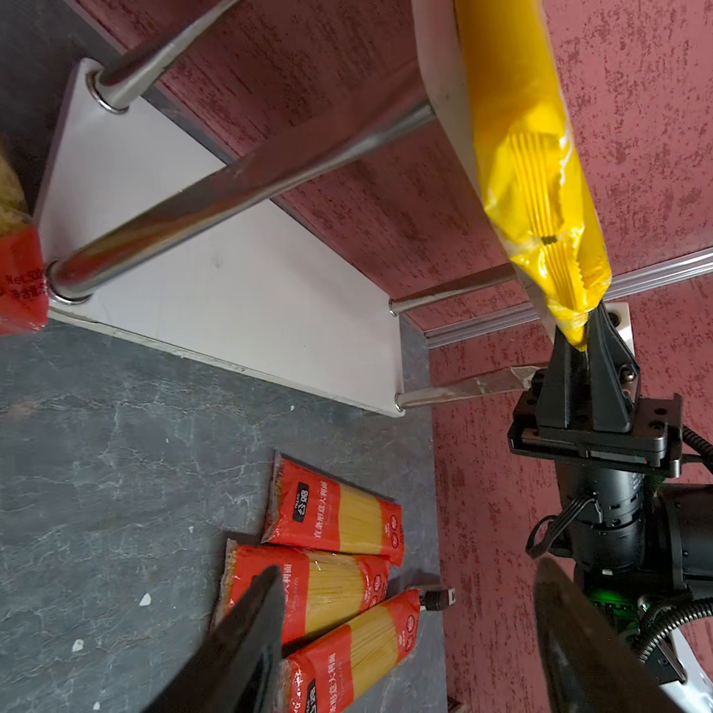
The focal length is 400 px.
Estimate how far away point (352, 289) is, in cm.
60.0
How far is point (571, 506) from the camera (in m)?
0.27
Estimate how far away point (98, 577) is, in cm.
30.2
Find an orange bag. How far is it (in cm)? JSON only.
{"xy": [321, 513], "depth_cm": 49.7}
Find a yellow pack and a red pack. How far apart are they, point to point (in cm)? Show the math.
Yellow pack: pixel (530, 176), depth ≈ 12.2 cm
Red pack: pixel (333, 585), depth ≈ 48.7 cm
Offset across the image ≈ 33.9 cm
Depth offset = 48.7 - 12.2 = 36.5 cm
Distance = √(offset across the image² + depth offset²) = √(33.9² + 36.5²) = 49.8 cm
